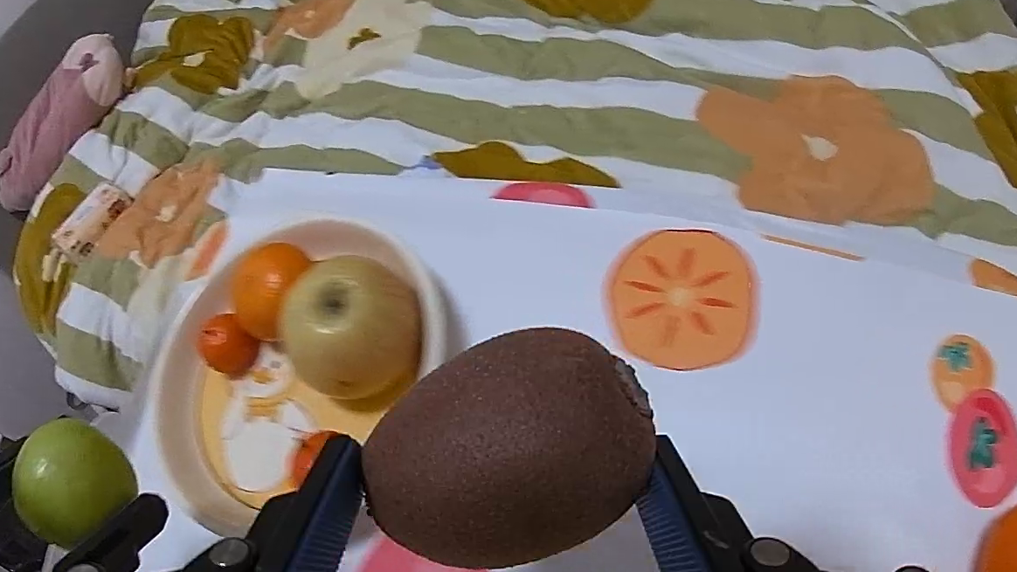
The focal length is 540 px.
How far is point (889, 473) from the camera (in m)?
0.196
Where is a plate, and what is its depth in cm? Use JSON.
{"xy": [227, 436], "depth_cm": 29.5}
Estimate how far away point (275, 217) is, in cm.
39.0
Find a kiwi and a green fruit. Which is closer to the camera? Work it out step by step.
Kiwi: at (523, 447), depth ≈ 9.7 cm
Green fruit: at (72, 478), depth ≈ 13.9 cm
Comparison: 9.7 < 13.9
Closer to the camera: kiwi
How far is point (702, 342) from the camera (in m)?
0.255
